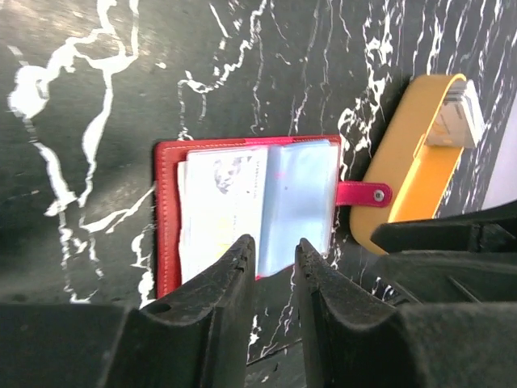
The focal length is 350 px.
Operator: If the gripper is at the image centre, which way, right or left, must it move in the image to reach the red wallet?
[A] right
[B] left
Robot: A
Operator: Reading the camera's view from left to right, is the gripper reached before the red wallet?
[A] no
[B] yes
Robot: B
